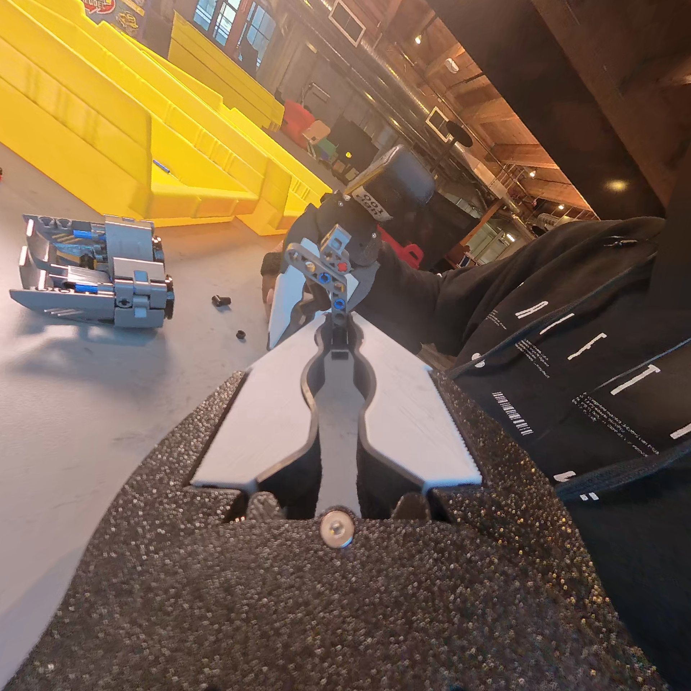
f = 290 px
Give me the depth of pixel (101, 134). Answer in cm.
About 21.8 cm
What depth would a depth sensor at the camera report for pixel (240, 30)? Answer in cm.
About 392.8 cm
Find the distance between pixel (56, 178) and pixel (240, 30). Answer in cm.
About 565.8 cm
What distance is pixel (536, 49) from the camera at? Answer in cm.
About 293.1 cm
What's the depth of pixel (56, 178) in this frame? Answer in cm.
About 24.6 cm
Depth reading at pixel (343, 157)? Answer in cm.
About 403.7 cm
